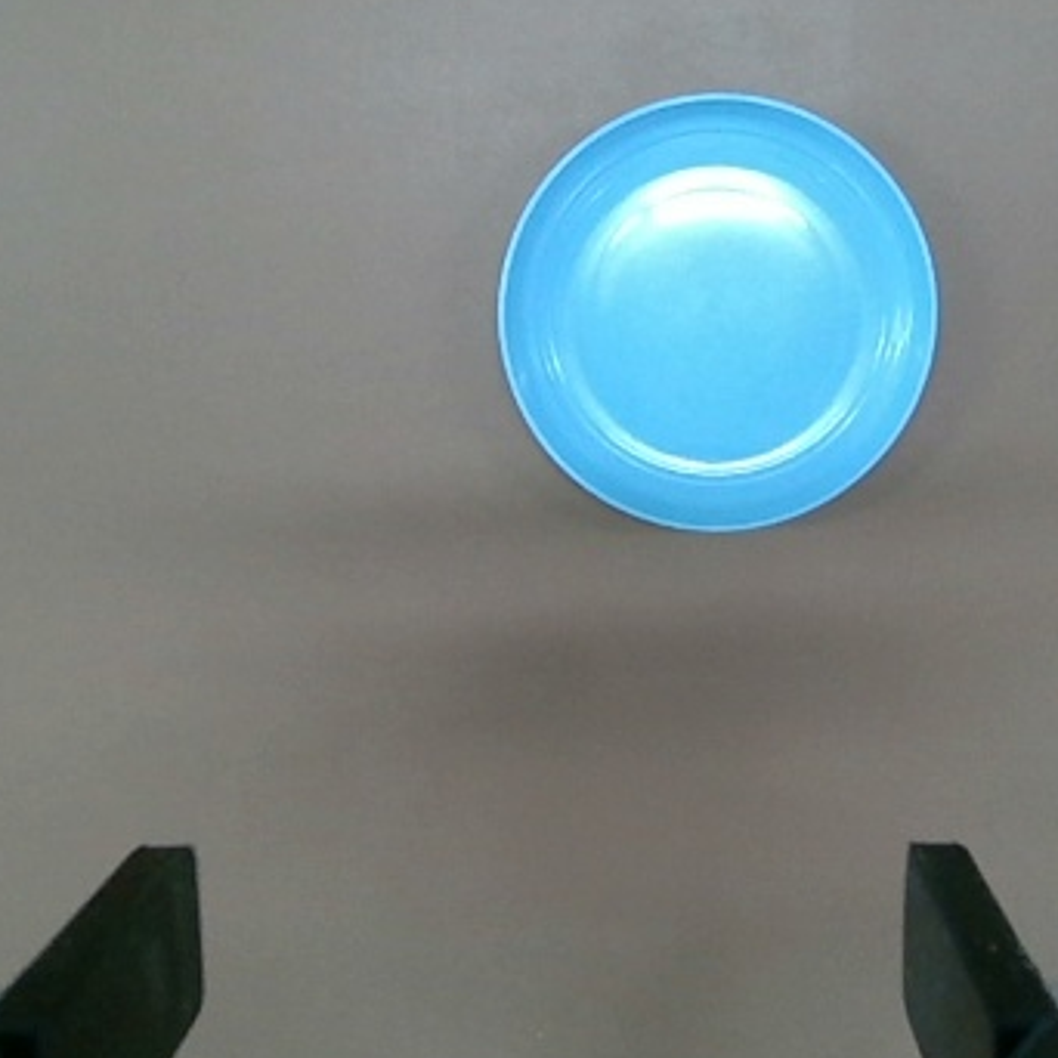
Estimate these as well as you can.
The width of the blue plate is 197 millimeters.
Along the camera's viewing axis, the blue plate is 558 millimeters out.
